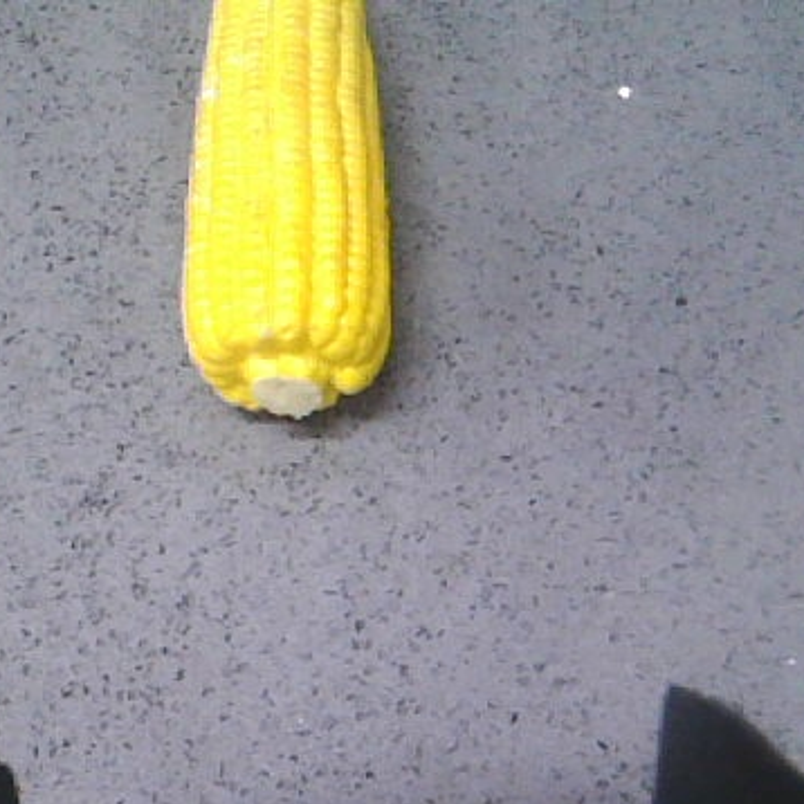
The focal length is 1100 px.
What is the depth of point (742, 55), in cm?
35.6
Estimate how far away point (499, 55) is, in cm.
35.2
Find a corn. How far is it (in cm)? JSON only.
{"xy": [288, 218], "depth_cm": 25.9}
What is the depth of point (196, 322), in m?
0.26
